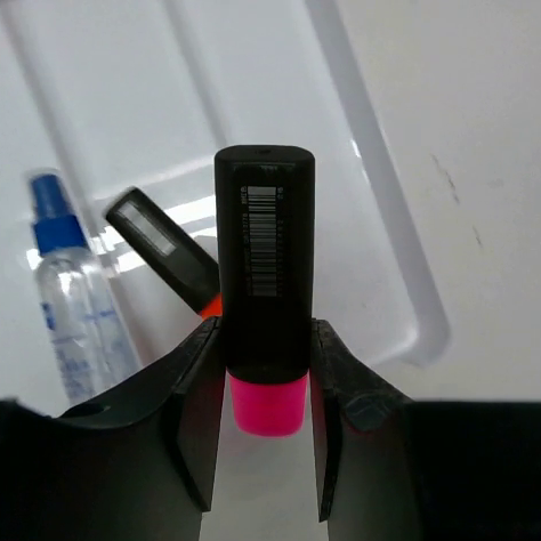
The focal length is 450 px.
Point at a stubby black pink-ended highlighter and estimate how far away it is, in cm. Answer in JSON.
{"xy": [264, 183], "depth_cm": 11.3}
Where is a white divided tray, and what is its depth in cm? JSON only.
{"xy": [119, 94], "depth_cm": 24.1}
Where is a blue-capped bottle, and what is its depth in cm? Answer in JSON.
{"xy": [91, 342], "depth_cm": 21.7}
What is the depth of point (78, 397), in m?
0.215
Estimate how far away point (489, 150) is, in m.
0.292
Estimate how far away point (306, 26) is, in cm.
26.2
